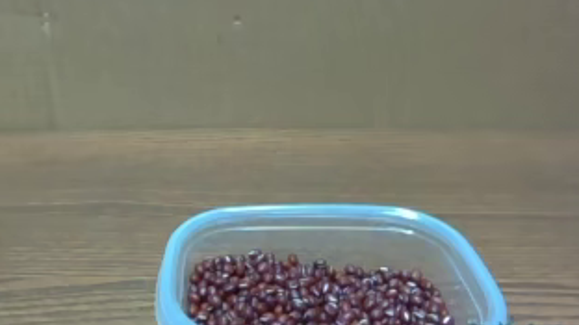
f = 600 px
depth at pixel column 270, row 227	13.8 in
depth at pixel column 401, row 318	12.5 in
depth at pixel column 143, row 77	23.5 in
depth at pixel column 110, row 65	23.2 in
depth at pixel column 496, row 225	19.1 in
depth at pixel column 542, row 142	24.5 in
